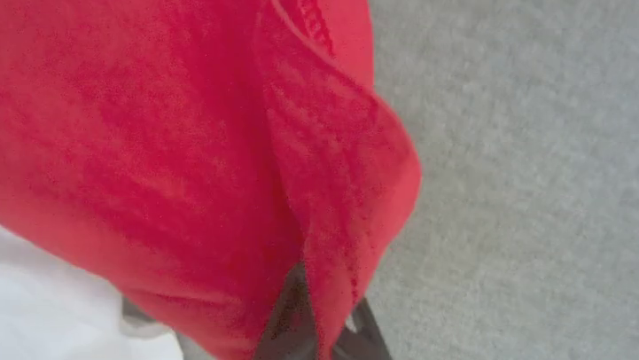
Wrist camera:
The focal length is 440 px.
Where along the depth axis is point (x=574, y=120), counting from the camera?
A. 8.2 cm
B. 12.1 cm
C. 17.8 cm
B
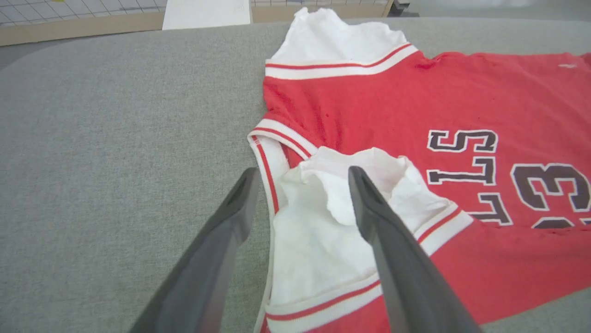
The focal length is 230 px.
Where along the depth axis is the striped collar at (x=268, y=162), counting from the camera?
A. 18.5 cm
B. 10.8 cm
A
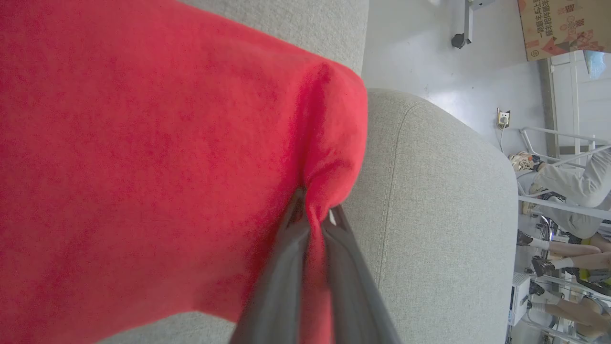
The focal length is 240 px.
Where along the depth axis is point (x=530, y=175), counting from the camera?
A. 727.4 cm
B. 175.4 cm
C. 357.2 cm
B
